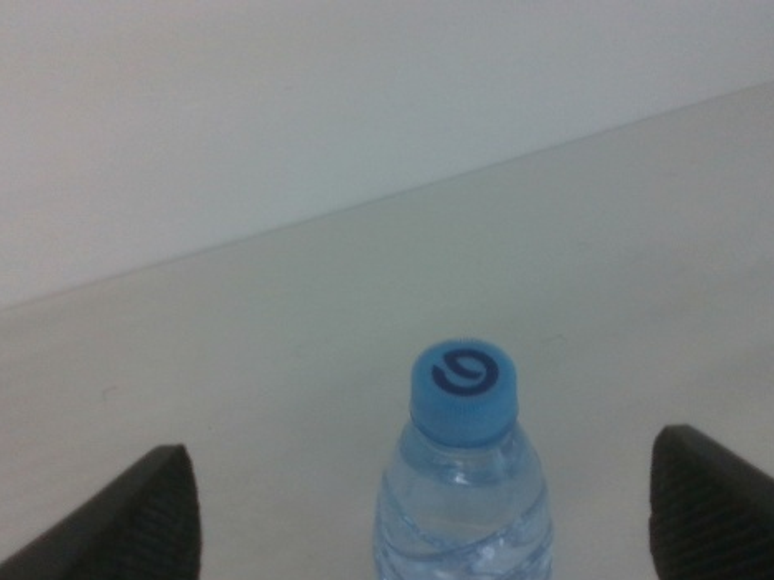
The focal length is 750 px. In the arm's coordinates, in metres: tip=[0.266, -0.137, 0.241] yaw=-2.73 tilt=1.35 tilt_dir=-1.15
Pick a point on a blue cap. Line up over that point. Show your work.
Blue cap: pixel (463, 384)
Spot straight below the gripper: below the picture
Error right in the picture ≈ 0.009 m
Error up in the picture ≈ 0.078 m
Picture right, in the arm's axes = (cos(yaw), sin(yaw)) = (cos(-2.73), sin(-2.73)) = (-0.916, -0.400)
Picture up, in the arm's axes = (-sin(yaw), cos(yaw)) = (0.400, -0.916)
Move = error right × picture right + error up × picture up = 0.009 × (-0.916, -0.400) + 0.078 × (0.400, -0.916) = (0.023, -0.075) m
New position = tip + move = (0.266, -0.137) + (0.023, -0.075) = (0.289, -0.212) m
Length of the move = √(0.023² + (-0.075)²) = 0.078 m
Lined up already (within 0.02 m)? 0.078 ≥ 0.02, so no
